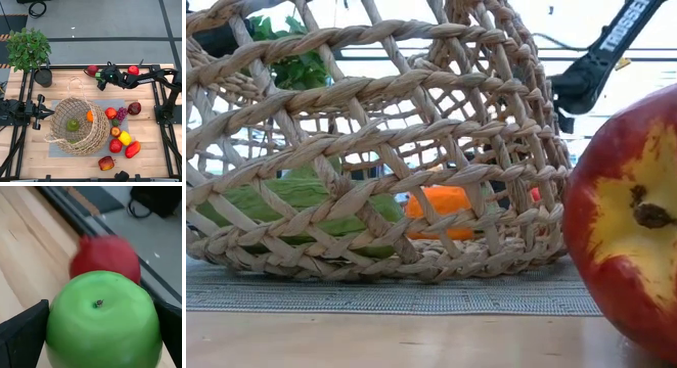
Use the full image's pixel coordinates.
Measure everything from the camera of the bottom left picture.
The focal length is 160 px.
Input: how far is the hand from the green apple at x=103, y=320 at the finger tips
Output: approximately 30 millimeters
